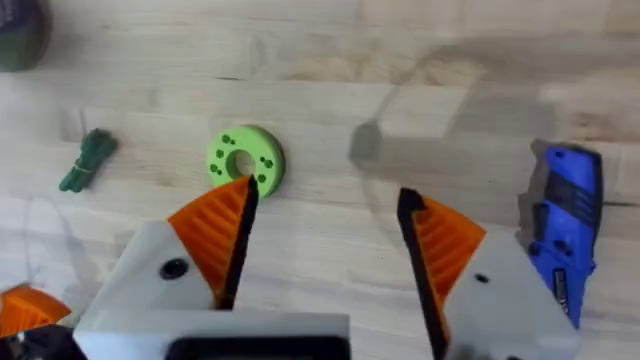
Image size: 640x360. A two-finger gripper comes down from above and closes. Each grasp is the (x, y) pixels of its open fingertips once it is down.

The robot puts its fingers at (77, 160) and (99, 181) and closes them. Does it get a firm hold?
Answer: Yes

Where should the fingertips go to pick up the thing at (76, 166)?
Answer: [[75, 148], [108, 179]]

